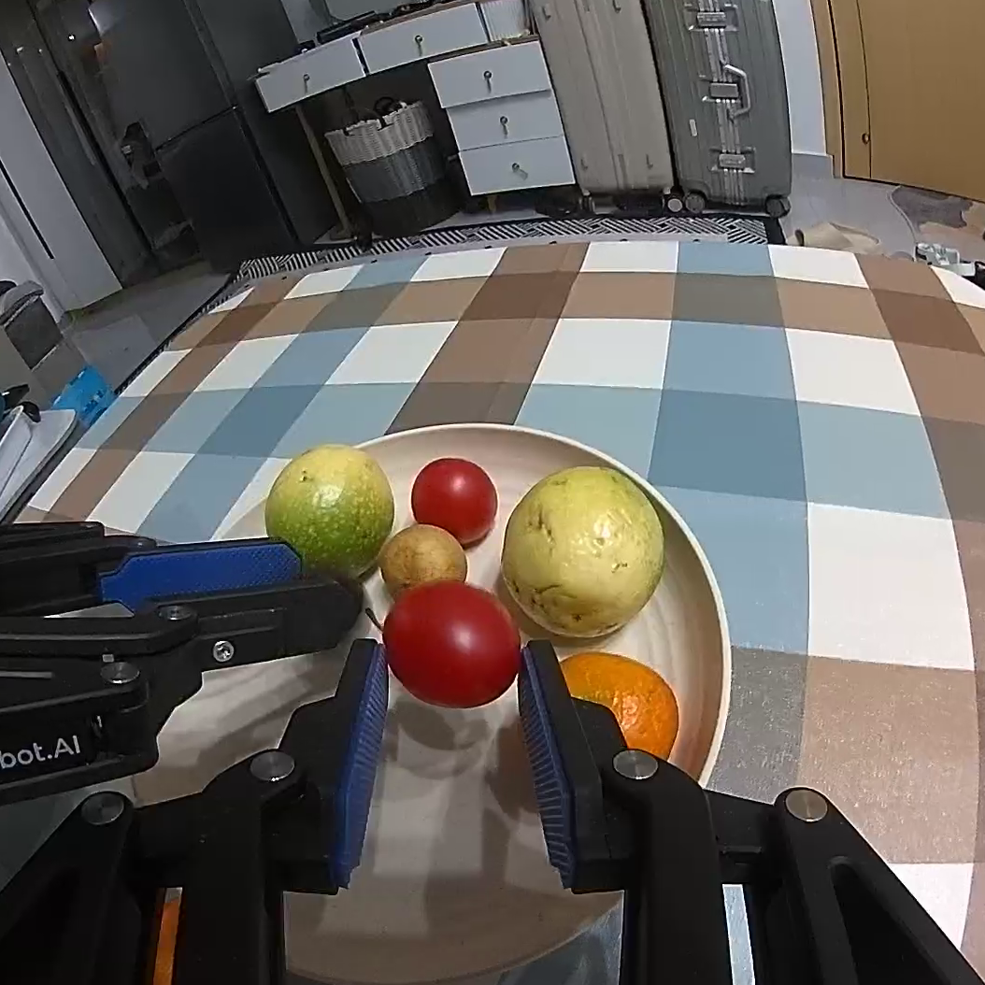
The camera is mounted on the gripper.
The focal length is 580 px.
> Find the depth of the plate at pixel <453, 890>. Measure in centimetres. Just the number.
13.3
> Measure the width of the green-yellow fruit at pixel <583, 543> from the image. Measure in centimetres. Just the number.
4.7
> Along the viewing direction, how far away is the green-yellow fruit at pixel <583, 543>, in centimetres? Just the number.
14.6
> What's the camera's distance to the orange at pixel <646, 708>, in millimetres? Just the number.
124
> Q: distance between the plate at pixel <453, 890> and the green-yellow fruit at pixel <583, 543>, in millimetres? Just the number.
101
